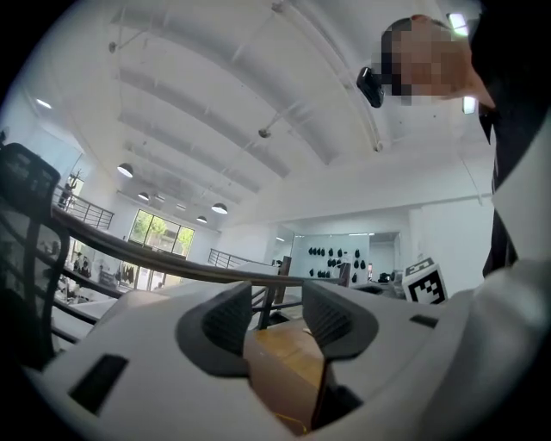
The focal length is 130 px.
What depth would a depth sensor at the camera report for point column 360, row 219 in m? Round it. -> Approx. 3.4 m
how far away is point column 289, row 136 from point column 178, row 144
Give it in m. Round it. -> Approx. 3.3 m
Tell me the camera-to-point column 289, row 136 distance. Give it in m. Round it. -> Approx. 2.6 m
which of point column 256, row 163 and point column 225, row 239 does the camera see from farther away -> Point column 225, row 239
